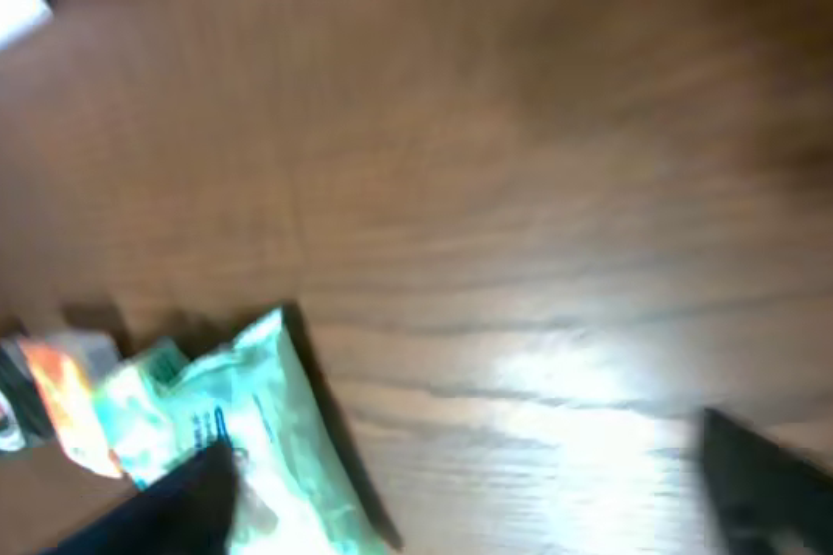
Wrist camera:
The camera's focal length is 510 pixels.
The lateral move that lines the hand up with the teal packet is 4.6 in left.
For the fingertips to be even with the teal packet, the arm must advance 3.8 in.
